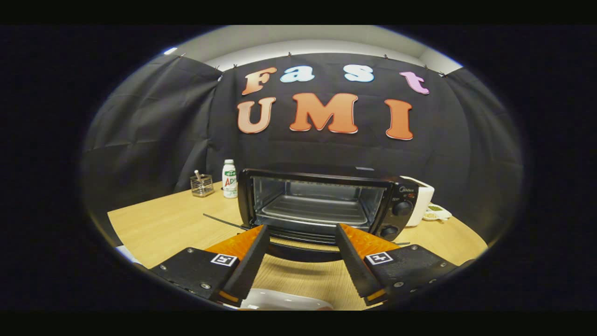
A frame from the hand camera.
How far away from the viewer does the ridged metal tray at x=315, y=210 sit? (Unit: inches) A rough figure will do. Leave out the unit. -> 14
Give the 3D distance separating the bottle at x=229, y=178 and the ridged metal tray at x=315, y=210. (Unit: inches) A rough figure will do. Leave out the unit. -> 16
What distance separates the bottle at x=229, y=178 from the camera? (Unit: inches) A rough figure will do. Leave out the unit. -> 23
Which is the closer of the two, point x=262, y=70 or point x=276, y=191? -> point x=276, y=191
